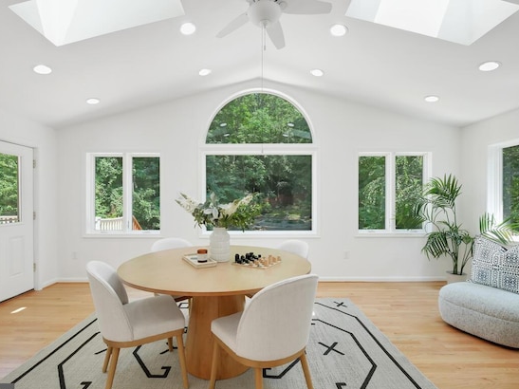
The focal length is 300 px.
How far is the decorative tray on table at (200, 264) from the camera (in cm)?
215.2
